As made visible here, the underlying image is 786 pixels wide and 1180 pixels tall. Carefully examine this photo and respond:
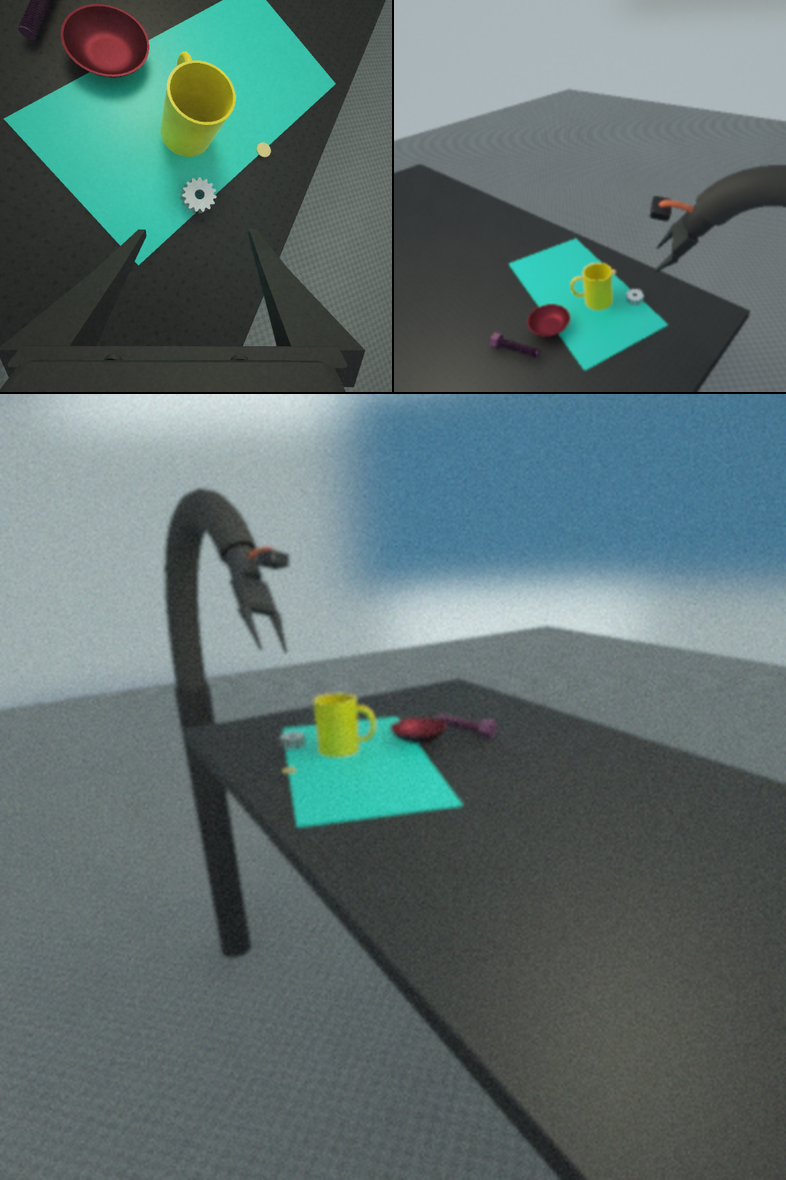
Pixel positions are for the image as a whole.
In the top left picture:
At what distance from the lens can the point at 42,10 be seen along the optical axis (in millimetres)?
318

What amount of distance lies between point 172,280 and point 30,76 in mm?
326

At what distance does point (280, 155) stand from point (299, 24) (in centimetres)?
28.1

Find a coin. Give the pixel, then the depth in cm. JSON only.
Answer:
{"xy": [263, 149], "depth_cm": 36.9}

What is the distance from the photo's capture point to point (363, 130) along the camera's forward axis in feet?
4.921

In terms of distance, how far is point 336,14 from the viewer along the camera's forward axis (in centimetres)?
47.4

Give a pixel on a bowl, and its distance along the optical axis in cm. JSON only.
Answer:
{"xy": [105, 40], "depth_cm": 34.4}

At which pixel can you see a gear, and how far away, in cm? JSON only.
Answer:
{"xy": [203, 191], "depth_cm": 31.8}

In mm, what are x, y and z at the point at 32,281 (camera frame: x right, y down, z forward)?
(-185, 97, 277)

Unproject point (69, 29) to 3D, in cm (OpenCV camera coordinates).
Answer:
(-16.6, -21.8, 31.8)

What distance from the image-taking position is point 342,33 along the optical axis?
466mm

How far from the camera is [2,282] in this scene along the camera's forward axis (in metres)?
0.272

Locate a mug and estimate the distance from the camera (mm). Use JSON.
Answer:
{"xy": [197, 102], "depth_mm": 331}

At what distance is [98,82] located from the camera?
0.335m

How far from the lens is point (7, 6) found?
1.084 ft

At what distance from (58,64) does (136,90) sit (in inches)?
4.13

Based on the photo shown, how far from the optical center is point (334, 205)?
1.339 metres

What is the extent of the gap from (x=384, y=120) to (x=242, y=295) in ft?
6.184
